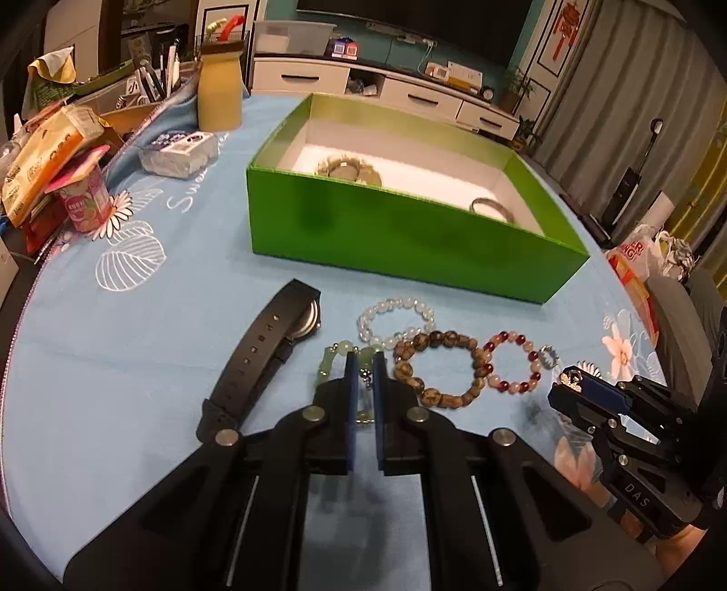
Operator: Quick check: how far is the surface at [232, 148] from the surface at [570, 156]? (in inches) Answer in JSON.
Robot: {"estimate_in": 108.0}
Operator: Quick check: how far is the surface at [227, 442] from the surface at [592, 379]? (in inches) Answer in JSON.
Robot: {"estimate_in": 8.0}
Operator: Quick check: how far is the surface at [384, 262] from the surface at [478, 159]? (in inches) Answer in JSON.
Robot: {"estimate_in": 9.4}
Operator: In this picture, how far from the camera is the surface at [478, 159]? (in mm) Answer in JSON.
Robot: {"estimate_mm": 322}
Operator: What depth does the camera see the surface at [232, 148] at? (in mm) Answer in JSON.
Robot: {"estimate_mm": 287}
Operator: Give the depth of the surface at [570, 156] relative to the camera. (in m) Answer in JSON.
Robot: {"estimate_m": 1.807}
